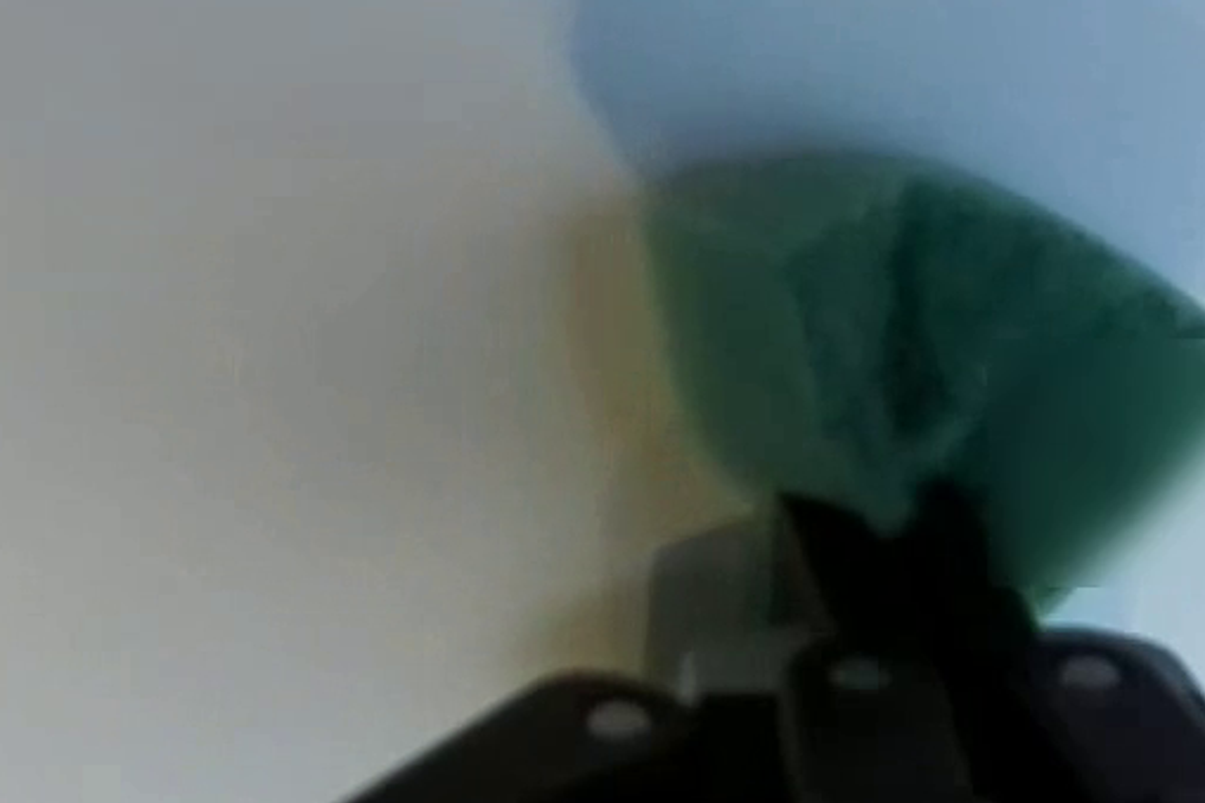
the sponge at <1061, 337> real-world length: 56 millimeters
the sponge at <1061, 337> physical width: 32 millimeters
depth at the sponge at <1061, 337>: 158 millimeters
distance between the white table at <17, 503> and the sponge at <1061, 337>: 98 millimeters
